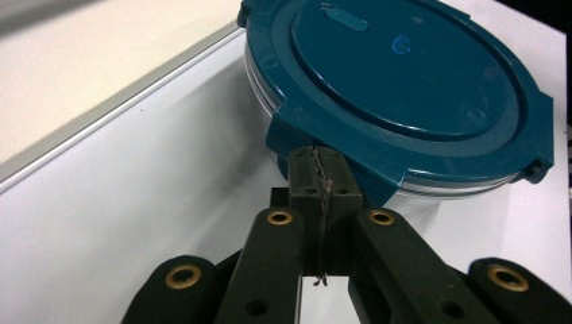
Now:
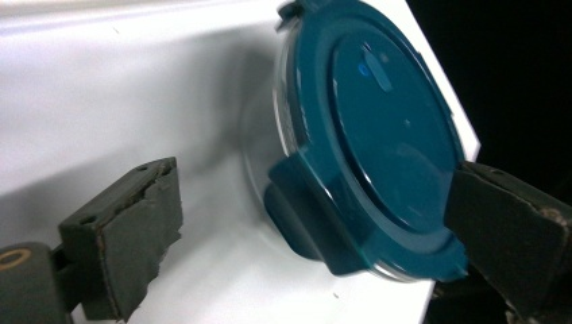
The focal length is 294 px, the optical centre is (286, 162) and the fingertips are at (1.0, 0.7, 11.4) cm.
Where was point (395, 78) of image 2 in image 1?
[370, 15]
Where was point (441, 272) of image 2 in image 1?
[520, 165]
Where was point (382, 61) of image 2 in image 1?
[349, 8]
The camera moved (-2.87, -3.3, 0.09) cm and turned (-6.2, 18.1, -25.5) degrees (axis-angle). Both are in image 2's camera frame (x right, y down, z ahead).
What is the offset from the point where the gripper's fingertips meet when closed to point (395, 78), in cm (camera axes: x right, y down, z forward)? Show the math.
Match in image 1: (370, 15)
Lens distortion: small
Without the rotation = (370, 15) rotated by (6.2, -18.1, 25.5) degrees = (340, 17)
Disparity in y = 17 − 78 = -61 px
Pixels from centre = 17 − 162 = -145 px
Depth = (focal length × move down − pixels from centre × move ahead) ÷ disparity = (294 × (-3.3) − (-145) × 0.09) ÷ (-61) = (-970.2 − (-13.05)) ÷ (-61) = -957.15 ÷ (-61) = 15.7 cm
Right of the camera = (x − centre x) × depth ÷ focal length = (395 − 286) × 15.7 ÷ 294 = 5.8 cm
Down from the camera = (y − centre y) × depth ÷ focal length = (78 − 162) × 15.7 ÷ 294 = -4.5 cm
Offset = (right, down, depth) − fingertips = (5.8, -4.5, 15.7) − (1.0, 0.7, 11.4) = (4.8, -5.2, 4.3) cm
Between the fingers? no
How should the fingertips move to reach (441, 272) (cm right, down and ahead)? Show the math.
Match in image 1: (520, 165)
Lens distortion: small
Without the rotation = (520, 165) rotated by (6.2, -18.1, 25.5) degrees = (384, 201)
Disparity in y = 201 − 272 = -71 px
Pixels from centre = 201 − 162 = 39 px
Depth = (focal length × move down − pixels from centre × move ahead) ÷ disparity = (294 × (-3.3) − 39 × 0.09) ÷ (-71) = (-970.2 − 3.51) ÷ (-71) = -973.71 ÷ (-71) = 13.7 cm
Right of the camera = (x − centre x) × depth ÷ focal length = (441 − 286) × 13.7 ÷ 294 = 7.2 cm
Down from the camera = (y − centre y) × depth ÷ focal length = (272 − 162) × 13.7 ÷ 294 = 5.1 cm
Offset = (right, down, depth) − fingertips = (7.2, 5.1, 13.7) − (1.0, 0.7, 11.4) = (6.2, 4.4, 2.3) cm
Between the fingers? no
